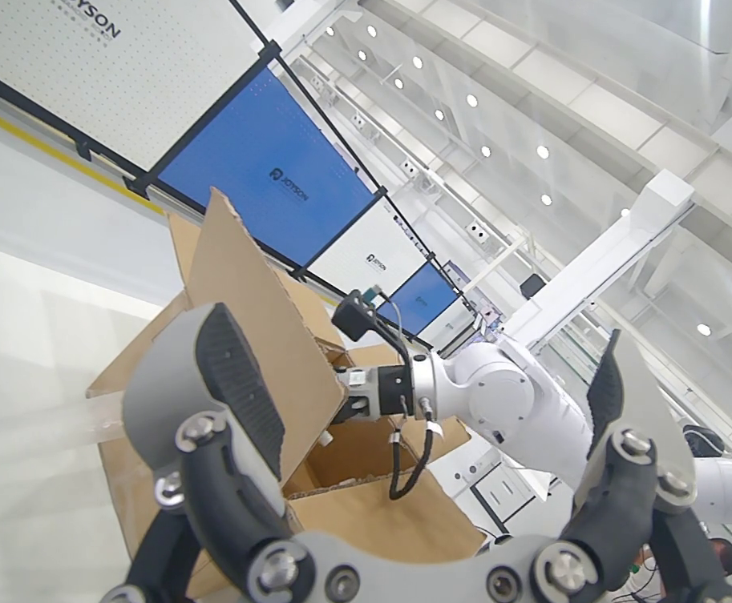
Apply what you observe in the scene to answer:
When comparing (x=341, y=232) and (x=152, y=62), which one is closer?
(x=152, y=62)

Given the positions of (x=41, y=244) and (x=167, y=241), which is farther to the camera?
(x=167, y=241)

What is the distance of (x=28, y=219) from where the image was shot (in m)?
1.576

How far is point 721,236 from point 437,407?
602.2 cm

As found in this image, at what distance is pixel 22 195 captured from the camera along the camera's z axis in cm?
164.0

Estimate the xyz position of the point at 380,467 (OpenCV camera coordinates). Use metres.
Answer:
(0.021, 0.244, 0.555)

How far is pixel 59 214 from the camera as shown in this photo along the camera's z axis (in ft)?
5.742

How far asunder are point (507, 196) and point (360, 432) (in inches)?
279.78

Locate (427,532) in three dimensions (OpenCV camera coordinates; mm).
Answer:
(62, 238, 375)

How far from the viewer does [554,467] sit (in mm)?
397

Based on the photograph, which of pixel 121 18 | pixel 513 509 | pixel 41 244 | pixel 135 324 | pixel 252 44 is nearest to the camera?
pixel 135 324

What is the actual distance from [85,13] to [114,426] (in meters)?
2.202

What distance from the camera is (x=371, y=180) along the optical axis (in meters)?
3.341

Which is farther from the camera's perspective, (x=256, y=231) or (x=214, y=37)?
(x=256, y=231)

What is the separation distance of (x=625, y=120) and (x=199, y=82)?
4.860 metres

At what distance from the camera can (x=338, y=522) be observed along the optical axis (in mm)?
304

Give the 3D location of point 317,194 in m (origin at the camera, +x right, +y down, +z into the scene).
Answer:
(-0.371, -0.851, 3.140)

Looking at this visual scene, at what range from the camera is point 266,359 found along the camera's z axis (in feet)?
0.992

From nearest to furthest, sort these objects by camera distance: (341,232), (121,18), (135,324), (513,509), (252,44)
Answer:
1. (135,324)
2. (121,18)
3. (252,44)
4. (513,509)
5. (341,232)

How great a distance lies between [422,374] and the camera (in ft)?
1.353

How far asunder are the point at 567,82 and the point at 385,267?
3615 mm

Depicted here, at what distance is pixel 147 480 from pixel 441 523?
29.7 cm

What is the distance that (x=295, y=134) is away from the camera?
8.823 ft
